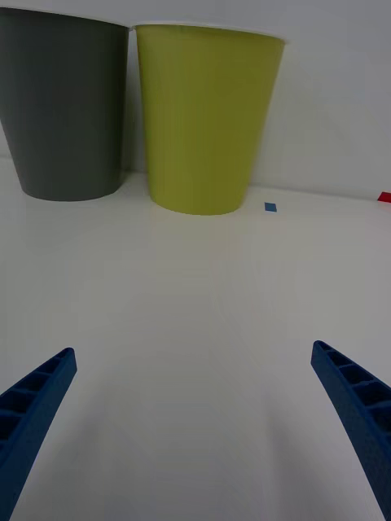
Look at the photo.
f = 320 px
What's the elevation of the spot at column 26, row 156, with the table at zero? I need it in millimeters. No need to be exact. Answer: 63 mm
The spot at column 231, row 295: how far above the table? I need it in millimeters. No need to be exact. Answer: 0 mm
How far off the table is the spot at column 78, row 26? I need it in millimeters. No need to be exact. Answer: 217 mm
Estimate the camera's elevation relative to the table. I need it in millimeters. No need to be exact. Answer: 189 mm
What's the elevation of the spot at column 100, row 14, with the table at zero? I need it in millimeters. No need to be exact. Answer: 248 mm
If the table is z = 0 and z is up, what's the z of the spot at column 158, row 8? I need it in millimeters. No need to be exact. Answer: 262 mm
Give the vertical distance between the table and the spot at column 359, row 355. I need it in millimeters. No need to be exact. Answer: 0 mm
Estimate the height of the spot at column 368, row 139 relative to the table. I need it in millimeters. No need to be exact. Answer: 108 mm
